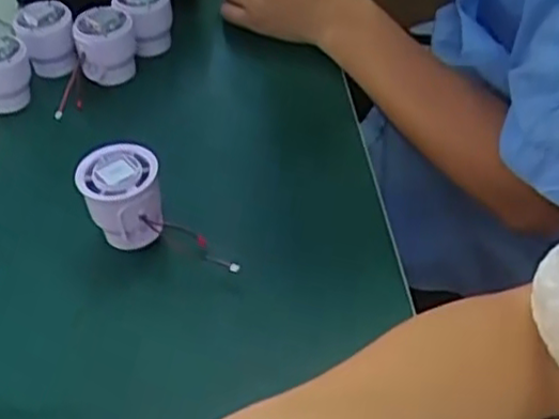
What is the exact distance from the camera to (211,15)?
2.350 ft

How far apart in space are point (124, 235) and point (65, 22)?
245mm

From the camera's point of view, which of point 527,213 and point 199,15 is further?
point 199,15

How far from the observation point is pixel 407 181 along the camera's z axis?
2.293 feet

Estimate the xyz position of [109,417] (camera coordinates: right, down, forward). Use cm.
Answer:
(-11.2, 13.7, 48.0)

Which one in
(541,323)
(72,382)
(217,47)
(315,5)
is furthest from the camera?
(217,47)

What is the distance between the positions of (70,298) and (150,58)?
26.1 centimetres

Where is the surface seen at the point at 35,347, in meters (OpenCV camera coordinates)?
(-0.159, 0.090, 0.473)

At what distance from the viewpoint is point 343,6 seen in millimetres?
586

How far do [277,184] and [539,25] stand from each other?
0.874 ft

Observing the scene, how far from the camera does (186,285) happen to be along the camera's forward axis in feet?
1.663

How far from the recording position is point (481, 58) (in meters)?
0.545

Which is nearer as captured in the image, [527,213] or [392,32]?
[527,213]

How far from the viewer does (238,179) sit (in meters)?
0.670

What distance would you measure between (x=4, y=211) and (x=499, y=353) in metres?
0.354

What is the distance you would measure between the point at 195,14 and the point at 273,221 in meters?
0.216

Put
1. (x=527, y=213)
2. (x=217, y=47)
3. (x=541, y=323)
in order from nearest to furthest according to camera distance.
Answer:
1. (x=541, y=323)
2. (x=527, y=213)
3. (x=217, y=47)

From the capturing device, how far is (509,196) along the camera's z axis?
53.6 cm

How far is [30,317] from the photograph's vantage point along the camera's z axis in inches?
18.80

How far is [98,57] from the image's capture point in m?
0.617

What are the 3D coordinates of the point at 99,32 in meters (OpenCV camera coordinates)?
(-0.148, -0.145, 0.606)

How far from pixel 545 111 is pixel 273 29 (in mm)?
272

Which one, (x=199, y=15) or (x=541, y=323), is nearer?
(x=541, y=323)
